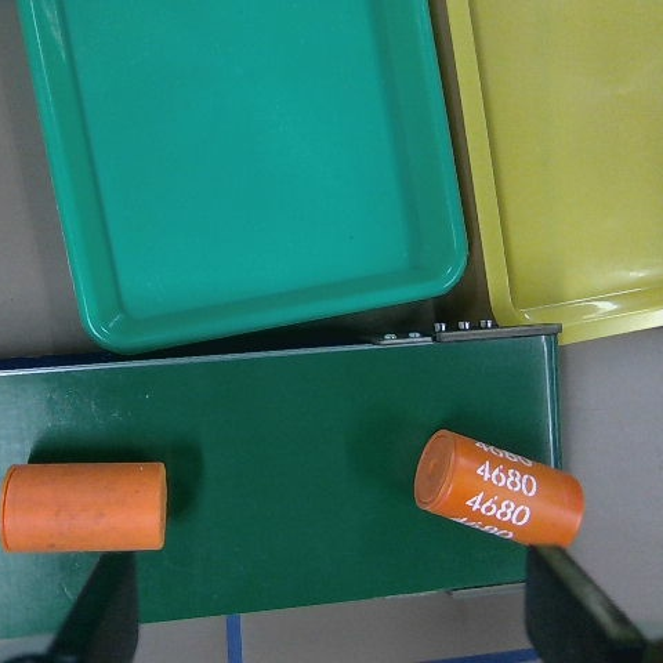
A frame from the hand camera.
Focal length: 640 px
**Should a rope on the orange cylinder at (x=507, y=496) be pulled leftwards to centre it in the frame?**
yes

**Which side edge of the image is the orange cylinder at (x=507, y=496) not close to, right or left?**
left

